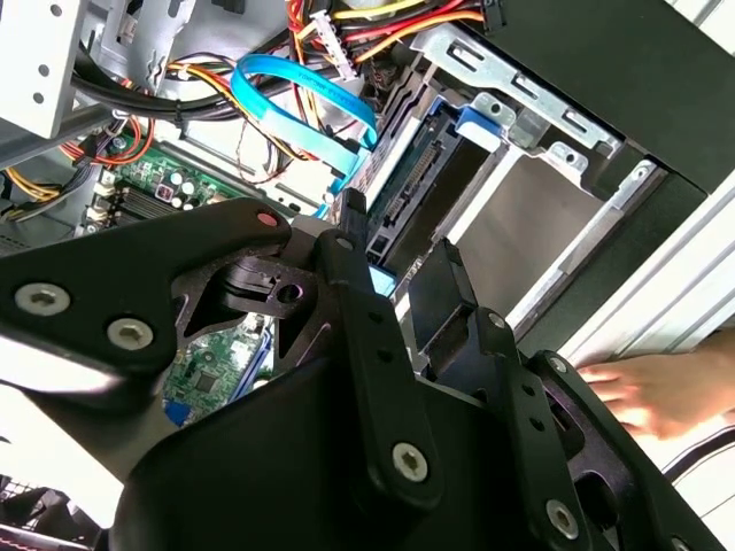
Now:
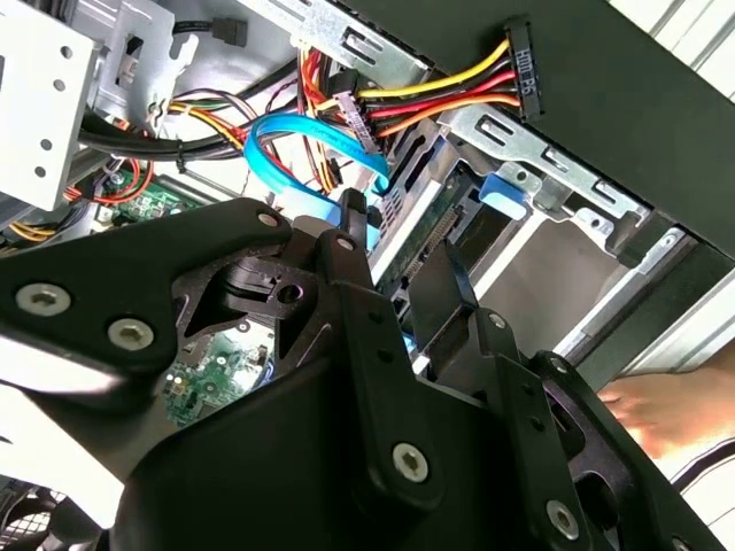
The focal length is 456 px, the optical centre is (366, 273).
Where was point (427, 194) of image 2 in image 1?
[407, 131]
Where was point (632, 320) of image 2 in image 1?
[606, 255]
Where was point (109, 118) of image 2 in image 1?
[111, 75]
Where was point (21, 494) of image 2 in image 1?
hidden
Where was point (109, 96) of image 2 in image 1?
[111, 54]
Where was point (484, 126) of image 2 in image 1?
[455, 52]
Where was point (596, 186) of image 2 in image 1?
[567, 114]
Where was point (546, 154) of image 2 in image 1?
[516, 80]
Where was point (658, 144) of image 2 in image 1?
[623, 68]
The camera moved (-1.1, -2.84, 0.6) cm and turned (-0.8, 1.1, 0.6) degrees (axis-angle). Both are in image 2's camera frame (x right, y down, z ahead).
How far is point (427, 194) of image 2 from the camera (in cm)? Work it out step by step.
In image 1: (407, 131)
Lens distortion: small
Corrected for the turn = (407, 131) rotated by (0.8, -1.1, -0.6) degrees = (397, 124)
Parallax in y = 124 - 194 = -70 px
Pixels from centre = 124 - 273 = -149 px
Depth = (focal length * move down - pixels from centre * move ahead) / parallax = (456 * (-2.84) - (-149) * 0.6) / (-70) = (-1295.04 - (-89.4)) / (-70) = -1205.64 / (-70) = 17.2 cm
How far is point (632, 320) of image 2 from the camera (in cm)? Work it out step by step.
In image 1: (606, 255)
Lens distortion: small
Corrected for the turn = (606, 255) rotated by (0.8, -1.1, -0.6) degrees = (595, 246)
Parallax in y = 246 - 320 = -74 px
Pixels from centre = 246 - 273 = -27 px
Depth = (focal length * move down - pixels from centre * move ahead) / parallax = (456 * (-2.84) - (-27) * 0.6) / (-74) = (-1295.04 - (-16.2)) / (-74) = -1278.84 / (-74) = 17.3 cm
